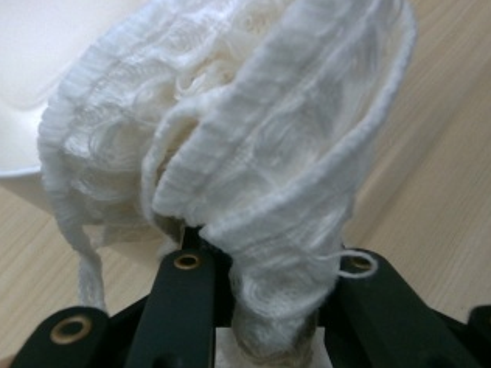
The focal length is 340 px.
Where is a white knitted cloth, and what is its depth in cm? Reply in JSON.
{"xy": [213, 115], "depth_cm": 6.2}
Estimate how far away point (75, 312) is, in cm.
6.3
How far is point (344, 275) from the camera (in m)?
0.07
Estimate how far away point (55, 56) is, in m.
0.28
